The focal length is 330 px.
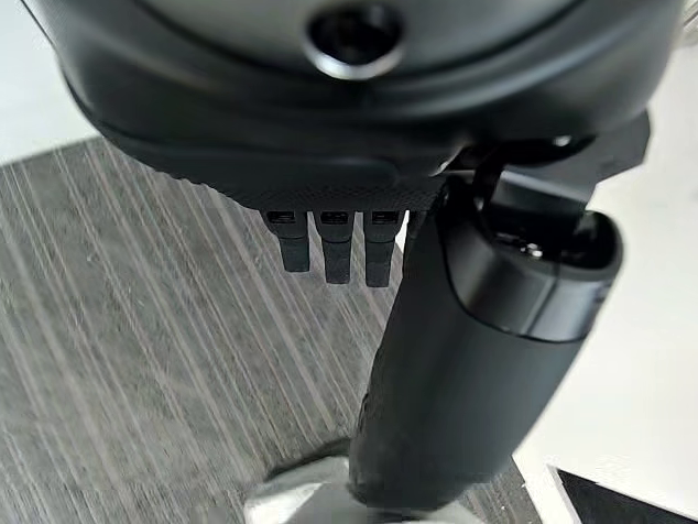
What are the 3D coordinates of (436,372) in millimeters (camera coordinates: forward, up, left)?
(65, -22, -17)

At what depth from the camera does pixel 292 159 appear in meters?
0.058

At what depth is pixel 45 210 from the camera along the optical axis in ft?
1.734

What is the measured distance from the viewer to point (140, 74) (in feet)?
0.155

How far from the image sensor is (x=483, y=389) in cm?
6.2

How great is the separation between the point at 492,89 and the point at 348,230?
9.4 centimetres

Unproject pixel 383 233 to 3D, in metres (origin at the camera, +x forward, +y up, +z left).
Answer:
(0.133, 0.011, -0.014)

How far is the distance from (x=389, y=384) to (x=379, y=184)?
46 mm

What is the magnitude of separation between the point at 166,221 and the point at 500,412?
61.2 centimetres

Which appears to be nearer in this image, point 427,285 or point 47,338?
point 427,285

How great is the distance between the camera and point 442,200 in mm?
61

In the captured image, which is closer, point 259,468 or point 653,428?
point 653,428

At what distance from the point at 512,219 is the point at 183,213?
0.612 metres

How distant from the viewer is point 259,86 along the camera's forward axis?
0.155 feet

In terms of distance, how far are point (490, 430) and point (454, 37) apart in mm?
70

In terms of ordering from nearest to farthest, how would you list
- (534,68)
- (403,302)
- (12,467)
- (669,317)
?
(534,68)
(403,302)
(669,317)
(12,467)

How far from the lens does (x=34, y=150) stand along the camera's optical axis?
0.562 metres

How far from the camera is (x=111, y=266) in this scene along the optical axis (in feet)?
1.733

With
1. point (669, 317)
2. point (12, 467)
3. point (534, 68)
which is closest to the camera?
point (534, 68)

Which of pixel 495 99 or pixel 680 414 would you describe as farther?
pixel 680 414

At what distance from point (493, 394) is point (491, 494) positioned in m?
0.669

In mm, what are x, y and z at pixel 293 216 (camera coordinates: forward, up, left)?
(127, 17, 21)

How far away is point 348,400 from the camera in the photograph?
0.564 meters
